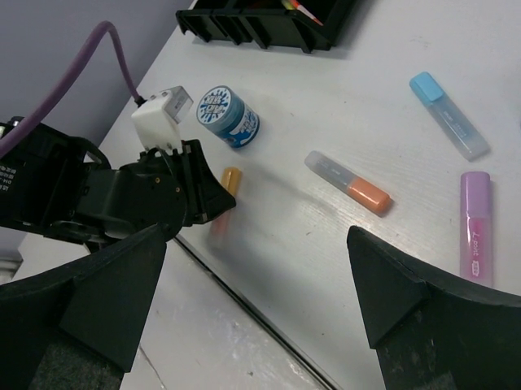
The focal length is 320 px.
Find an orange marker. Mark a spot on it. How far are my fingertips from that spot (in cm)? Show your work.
Where the fingertips would meet: pixel (254, 233), depth ≈ 14.9 cm
Orange marker: pixel (375, 199), depth ≈ 33.4 cm
Forward = object depth - fingertip depth = 33.4 - 14.9 = 18.5 cm
Right of the fingertips ≈ 11.9 cm
Down from the fingertips ≈ -1.2 cm
Distance = sqrt(forward^2 + right^2 + down^2) = sqrt(18.5^2 + 11.9^2 + (-1.2)^2) = 22.0 cm
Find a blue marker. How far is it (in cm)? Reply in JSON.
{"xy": [454, 123], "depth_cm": 32.5}
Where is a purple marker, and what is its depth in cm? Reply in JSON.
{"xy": [476, 188], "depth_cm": 29.1}
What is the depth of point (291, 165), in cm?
42.7
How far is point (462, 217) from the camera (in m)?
0.29
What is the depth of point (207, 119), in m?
0.44
